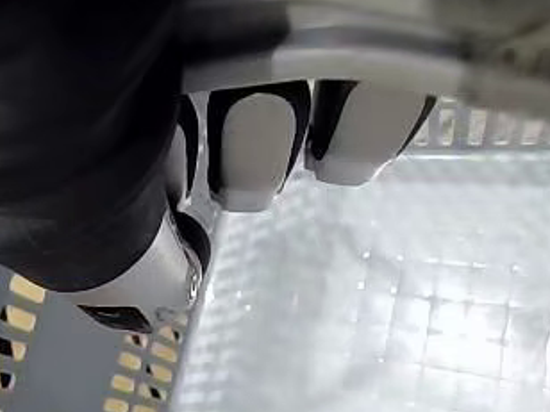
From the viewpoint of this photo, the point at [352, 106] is 93 mm away.
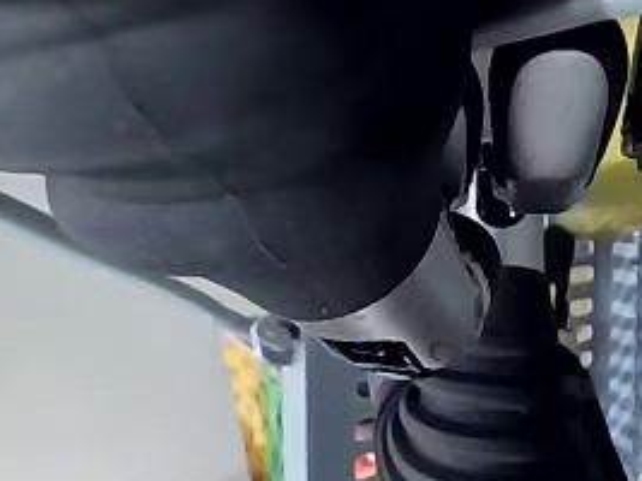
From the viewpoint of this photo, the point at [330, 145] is 65 mm away.
